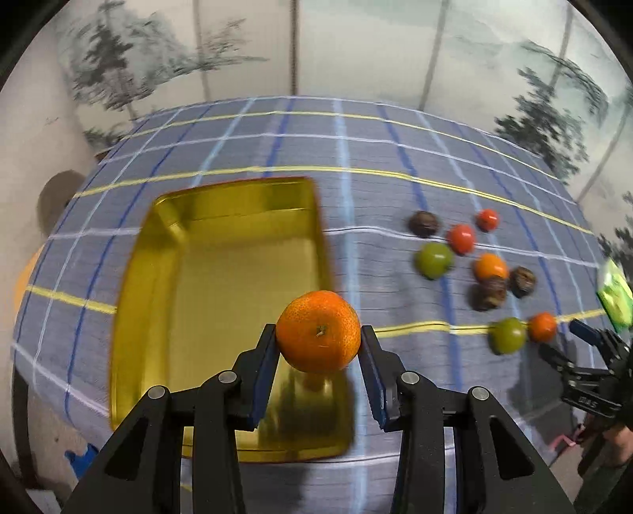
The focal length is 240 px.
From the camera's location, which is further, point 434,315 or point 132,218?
point 132,218

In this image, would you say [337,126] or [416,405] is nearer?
[416,405]

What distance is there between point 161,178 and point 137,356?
0.27 metres

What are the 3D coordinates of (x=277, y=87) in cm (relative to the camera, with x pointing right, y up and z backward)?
(-15.1, 68.8, -73.3)

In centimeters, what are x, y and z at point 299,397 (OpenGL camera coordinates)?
(-1.3, -10.0, -16.8)

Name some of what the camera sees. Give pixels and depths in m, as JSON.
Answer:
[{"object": "round orange tangerine", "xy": [319, 331], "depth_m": 0.097}]

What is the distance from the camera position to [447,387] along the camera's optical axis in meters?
0.17

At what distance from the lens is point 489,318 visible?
0.676 ft

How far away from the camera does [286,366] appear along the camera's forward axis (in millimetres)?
181

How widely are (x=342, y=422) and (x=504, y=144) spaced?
2.534ft

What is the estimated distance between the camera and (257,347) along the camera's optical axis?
93 millimetres

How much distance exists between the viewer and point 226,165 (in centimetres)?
31.8

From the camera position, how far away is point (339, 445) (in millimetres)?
145

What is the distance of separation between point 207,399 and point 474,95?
1.08 metres

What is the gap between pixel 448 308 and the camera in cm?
21.1

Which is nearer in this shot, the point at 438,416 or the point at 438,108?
the point at 438,416

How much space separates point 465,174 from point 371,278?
29.3 centimetres

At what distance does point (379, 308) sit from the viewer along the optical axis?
210 millimetres
